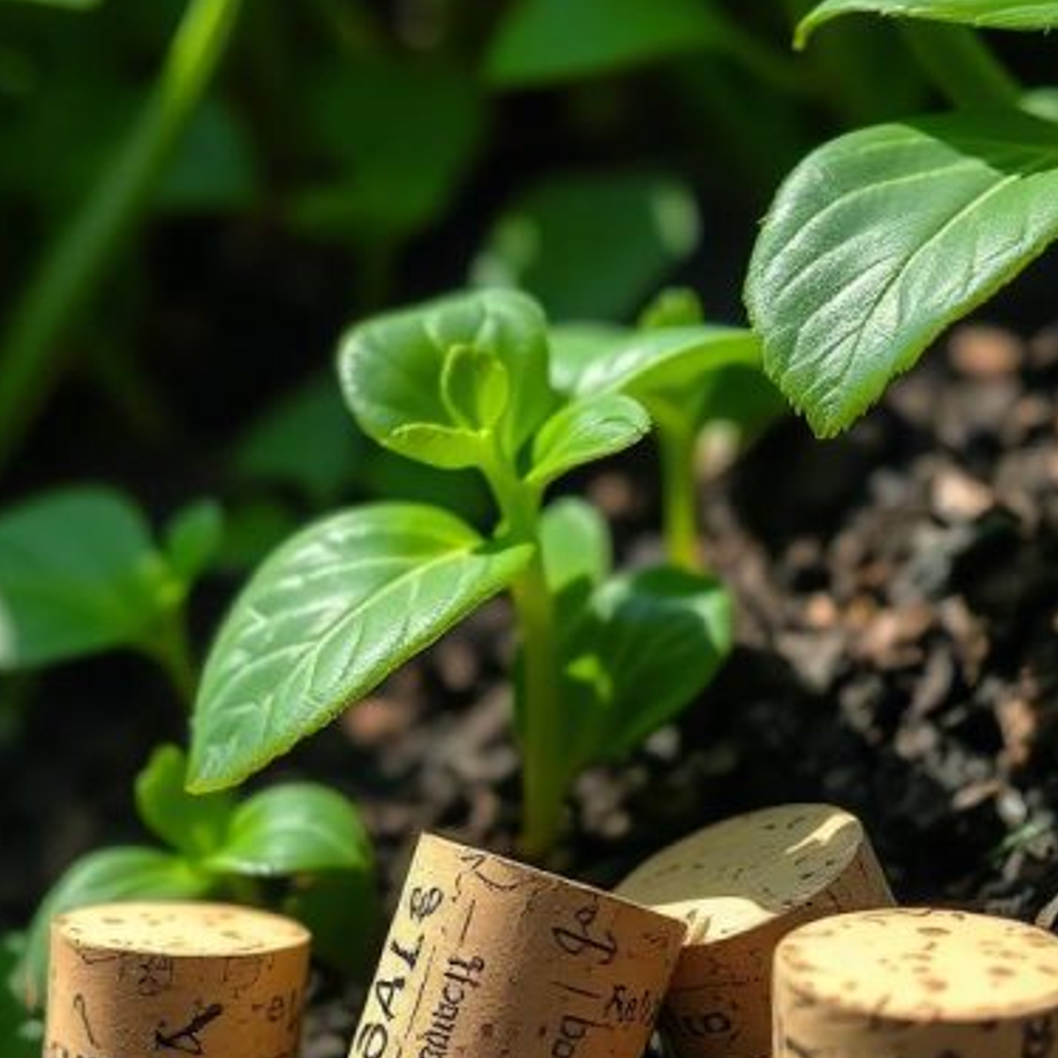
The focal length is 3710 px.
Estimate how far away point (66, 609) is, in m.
0.400
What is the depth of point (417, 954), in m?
0.339
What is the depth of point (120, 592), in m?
0.399
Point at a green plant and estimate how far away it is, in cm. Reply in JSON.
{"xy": [456, 567], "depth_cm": 34.1}
